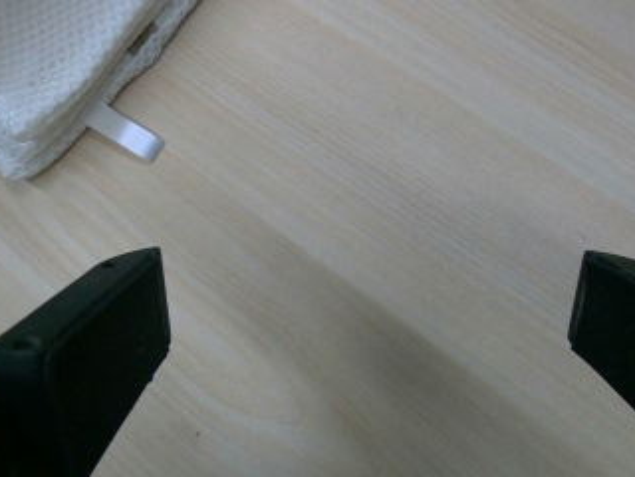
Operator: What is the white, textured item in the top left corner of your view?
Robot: a folded cloth
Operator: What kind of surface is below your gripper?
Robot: It is a pale, wood-look surface.
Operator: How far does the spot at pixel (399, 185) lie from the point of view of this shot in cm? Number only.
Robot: 16.0
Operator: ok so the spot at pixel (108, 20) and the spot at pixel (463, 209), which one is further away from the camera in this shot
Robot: spot at pixel (108, 20)
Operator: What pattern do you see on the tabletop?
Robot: light wood grain
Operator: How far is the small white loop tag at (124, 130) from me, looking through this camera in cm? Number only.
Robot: 17.5
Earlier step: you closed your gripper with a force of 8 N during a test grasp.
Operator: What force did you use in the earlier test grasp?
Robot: 8 N
